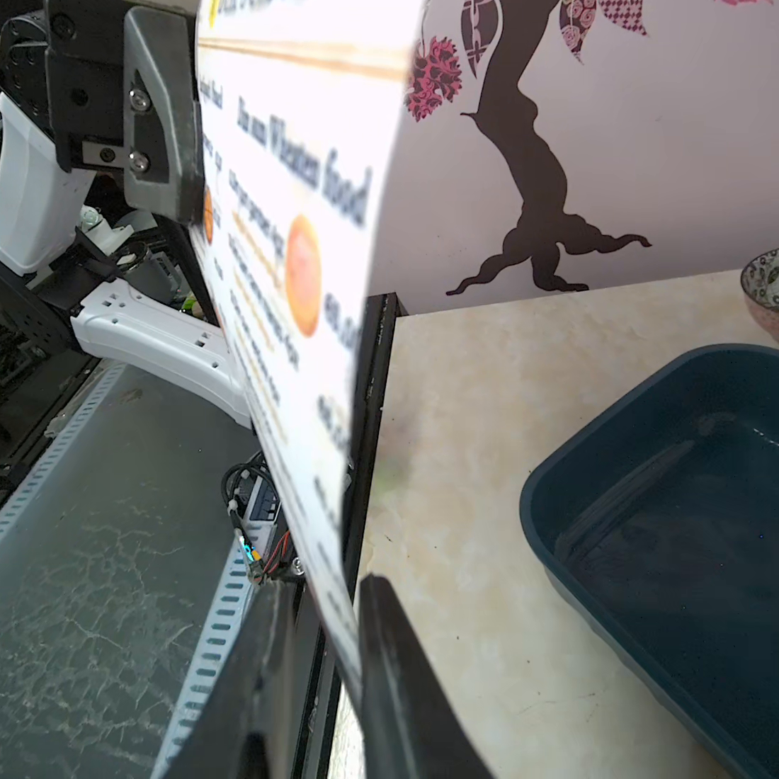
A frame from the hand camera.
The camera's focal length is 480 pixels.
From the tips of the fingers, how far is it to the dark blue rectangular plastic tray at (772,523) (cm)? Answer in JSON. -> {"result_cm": 40.1}
